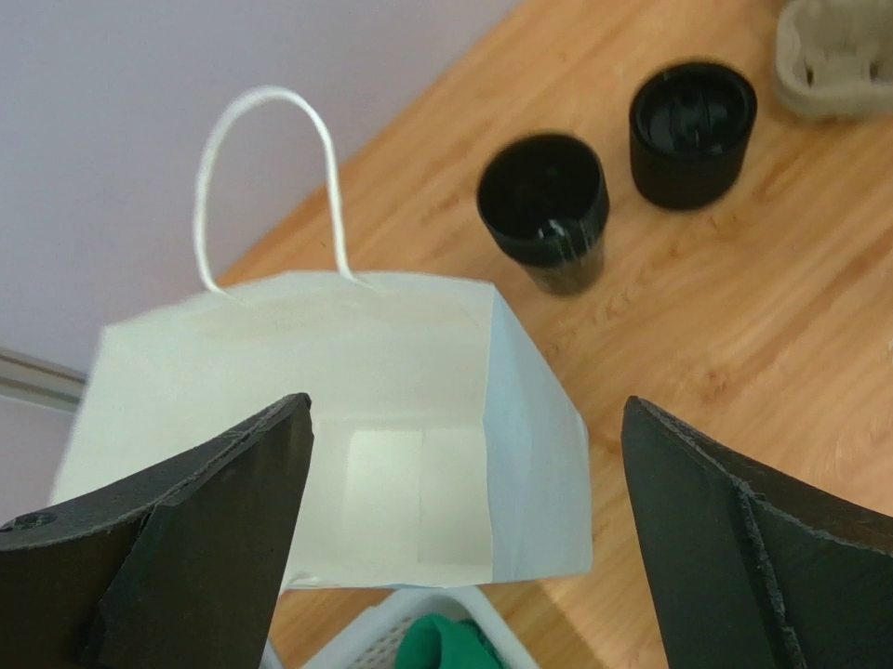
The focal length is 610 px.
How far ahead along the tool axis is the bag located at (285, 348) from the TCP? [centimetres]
Around 14 centimetres forward.
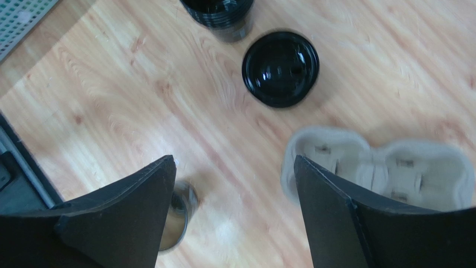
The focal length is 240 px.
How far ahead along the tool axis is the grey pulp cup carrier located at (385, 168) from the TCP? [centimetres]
Around 7 centimetres forward.
